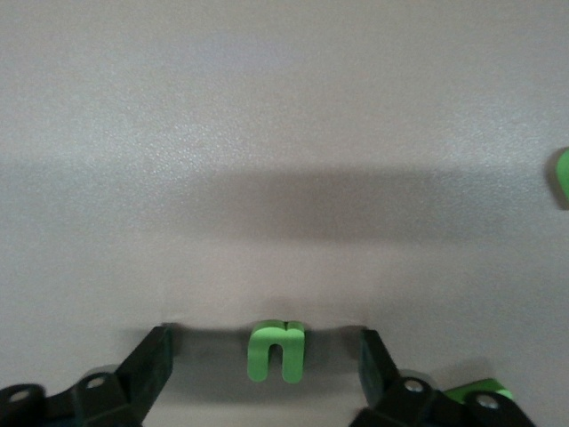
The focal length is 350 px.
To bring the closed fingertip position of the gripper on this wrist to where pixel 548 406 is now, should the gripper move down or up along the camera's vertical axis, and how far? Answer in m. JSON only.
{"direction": "down", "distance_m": 0.022}

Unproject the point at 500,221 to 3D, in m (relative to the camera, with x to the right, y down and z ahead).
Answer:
(0.090, 0.002, 0.143)

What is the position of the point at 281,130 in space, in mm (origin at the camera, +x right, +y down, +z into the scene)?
(-2, -35, 140)

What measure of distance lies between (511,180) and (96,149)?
0.172m

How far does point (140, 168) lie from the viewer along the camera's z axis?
0.465 feet

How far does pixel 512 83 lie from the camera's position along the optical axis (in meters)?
0.137

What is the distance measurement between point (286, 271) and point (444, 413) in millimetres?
74

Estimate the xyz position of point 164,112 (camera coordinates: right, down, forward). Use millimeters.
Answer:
(-50, -42, 139)

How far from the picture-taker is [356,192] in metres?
0.143

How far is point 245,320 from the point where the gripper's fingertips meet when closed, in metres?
0.024

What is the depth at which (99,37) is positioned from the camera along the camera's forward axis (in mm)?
136

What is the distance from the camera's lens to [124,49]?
136mm

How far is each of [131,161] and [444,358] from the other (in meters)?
0.159

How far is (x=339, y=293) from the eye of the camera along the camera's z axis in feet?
0.485

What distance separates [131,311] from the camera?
149mm

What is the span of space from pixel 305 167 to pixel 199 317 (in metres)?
0.079

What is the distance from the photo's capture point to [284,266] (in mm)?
147

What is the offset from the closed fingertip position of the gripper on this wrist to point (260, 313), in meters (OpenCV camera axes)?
(-0.001, -0.021, -0.015)

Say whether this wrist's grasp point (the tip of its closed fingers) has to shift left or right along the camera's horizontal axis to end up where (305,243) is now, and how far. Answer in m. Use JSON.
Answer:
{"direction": "right", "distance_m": 0.018}

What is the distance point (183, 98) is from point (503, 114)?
0.130 m

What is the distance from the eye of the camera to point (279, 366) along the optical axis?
15.2 centimetres

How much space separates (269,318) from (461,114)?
0.383 ft
